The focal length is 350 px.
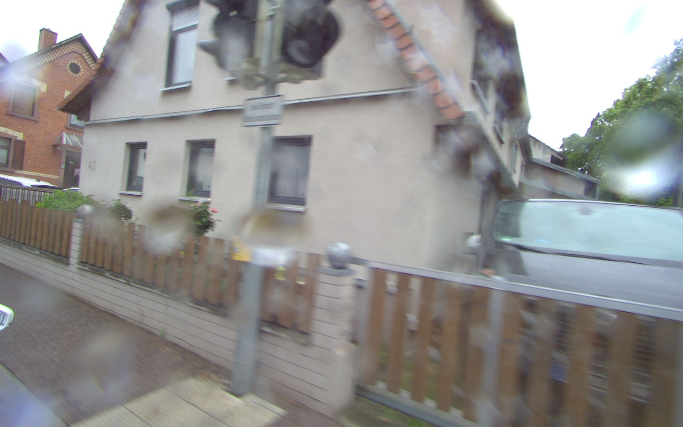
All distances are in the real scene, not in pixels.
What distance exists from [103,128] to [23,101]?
1732 centimetres

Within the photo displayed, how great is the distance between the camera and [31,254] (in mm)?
5167

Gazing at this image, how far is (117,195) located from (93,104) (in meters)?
2.44

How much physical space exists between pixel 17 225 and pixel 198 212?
3.27 m

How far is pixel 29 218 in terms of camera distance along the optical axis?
210 inches

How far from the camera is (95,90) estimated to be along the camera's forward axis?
7871 mm

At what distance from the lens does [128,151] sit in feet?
23.7

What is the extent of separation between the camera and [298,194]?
23427mm

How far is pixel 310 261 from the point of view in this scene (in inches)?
185

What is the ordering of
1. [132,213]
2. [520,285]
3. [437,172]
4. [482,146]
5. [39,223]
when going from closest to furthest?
[520,285] → [437,172] → [482,146] → [39,223] → [132,213]

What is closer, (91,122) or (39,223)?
(39,223)

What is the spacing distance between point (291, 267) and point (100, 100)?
6.47 metres

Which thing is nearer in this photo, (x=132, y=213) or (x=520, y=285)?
(x=520, y=285)

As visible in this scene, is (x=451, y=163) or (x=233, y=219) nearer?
(x=451, y=163)

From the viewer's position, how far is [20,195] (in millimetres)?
11325

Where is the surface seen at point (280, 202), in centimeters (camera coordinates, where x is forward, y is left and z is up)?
(519, 92, 29)

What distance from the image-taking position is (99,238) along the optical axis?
13.8ft

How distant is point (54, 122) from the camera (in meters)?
20.0

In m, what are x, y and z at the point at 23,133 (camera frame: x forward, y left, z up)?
(19.14, 17.41, 4.72)

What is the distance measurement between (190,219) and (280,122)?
9.62 ft

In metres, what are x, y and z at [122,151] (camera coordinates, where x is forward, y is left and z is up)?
(7.24, 4.56, 1.42)

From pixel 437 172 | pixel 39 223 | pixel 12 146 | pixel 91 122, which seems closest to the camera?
pixel 437 172

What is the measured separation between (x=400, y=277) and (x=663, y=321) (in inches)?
95.1
